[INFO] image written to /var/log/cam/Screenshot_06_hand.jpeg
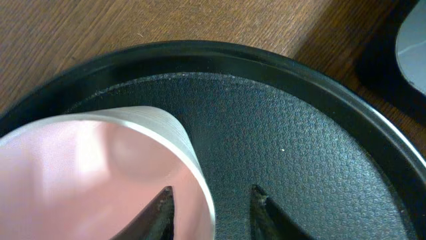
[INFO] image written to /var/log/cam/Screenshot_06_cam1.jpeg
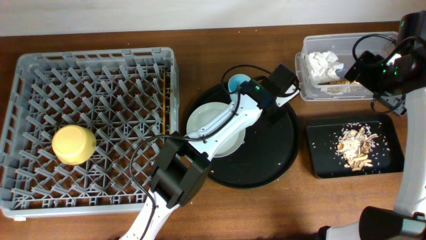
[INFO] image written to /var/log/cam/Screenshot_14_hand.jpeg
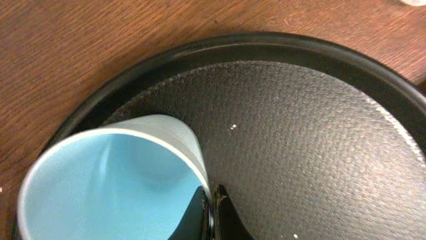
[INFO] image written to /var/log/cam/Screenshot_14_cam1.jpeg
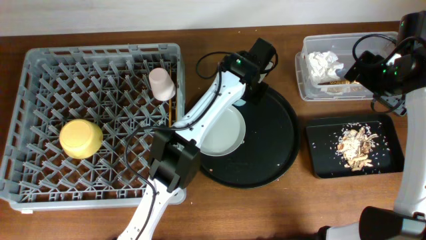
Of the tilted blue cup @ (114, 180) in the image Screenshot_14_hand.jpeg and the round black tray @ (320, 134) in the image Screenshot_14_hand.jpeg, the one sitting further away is the round black tray.
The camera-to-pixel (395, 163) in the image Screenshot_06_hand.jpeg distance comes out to one hundred forty-two millimetres.
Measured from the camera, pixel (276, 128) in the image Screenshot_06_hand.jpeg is one hundred fifty-three millimetres away.
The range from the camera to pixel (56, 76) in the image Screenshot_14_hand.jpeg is one hundred sixty-seven millimetres.
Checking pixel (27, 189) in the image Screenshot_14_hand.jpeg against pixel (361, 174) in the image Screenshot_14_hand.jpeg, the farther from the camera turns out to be pixel (361, 174) in the image Screenshot_14_hand.jpeg.
